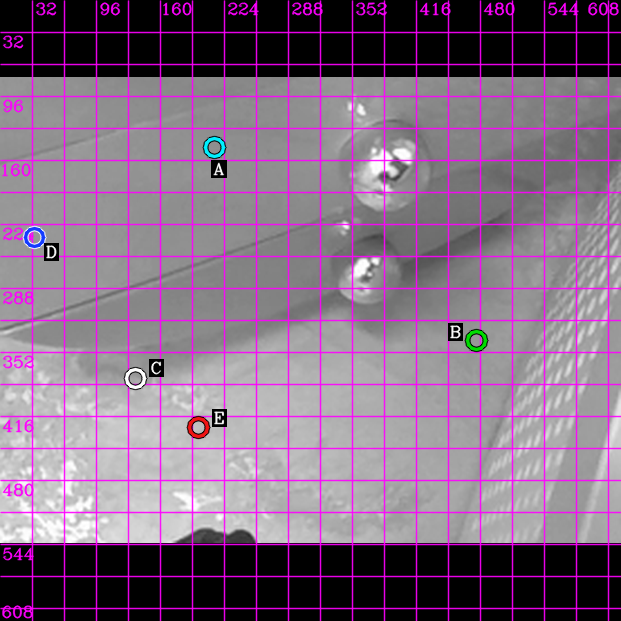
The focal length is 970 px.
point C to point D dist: 14.6 cm
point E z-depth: 37.1 cm
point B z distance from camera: 38.5 cm
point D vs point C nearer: point D
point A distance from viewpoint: 22.8 cm
